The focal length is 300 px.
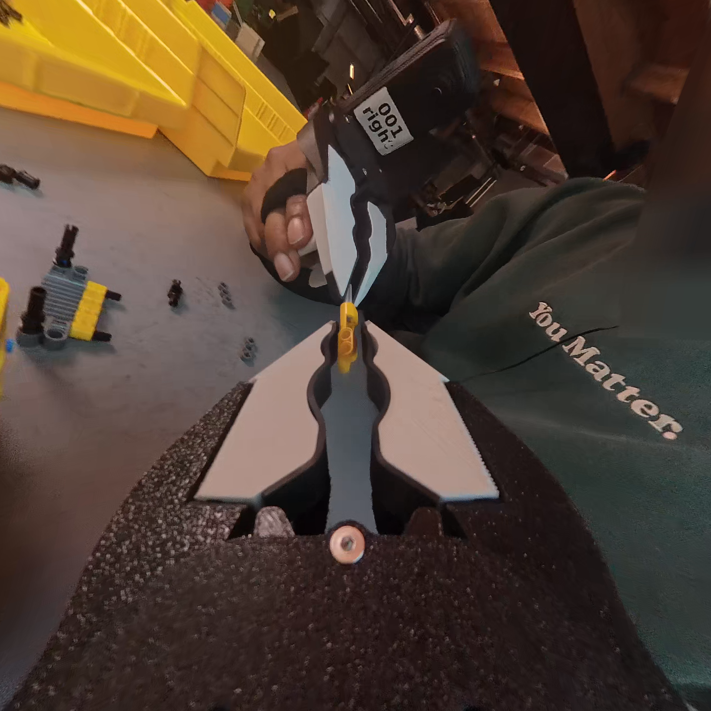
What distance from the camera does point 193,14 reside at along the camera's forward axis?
1.434 ft

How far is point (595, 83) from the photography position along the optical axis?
3250 millimetres

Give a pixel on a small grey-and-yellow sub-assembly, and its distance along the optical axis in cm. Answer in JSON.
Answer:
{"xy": [65, 307], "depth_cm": 14.7}

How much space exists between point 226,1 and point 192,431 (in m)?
3.26

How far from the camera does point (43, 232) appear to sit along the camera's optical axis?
6.72 inches

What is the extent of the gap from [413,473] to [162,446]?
0.13 m

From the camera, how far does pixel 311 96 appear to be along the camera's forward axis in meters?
4.06

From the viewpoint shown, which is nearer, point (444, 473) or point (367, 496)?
point (444, 473)

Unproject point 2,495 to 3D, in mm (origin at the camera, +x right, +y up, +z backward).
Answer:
(-120, -48, -102)

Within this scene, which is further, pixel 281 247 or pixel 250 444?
pixel 281 247

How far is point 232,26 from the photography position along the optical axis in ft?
3.10

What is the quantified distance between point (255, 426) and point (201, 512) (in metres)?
0.02

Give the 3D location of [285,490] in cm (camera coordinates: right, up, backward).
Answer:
(-1.5, -2.9, -6.5)

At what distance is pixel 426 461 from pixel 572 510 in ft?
0.10

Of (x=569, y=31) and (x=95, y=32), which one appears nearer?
(x=95, y=32)

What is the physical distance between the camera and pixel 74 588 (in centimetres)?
10.0

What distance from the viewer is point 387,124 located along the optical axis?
0.22 metres

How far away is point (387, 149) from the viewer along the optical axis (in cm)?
23.5
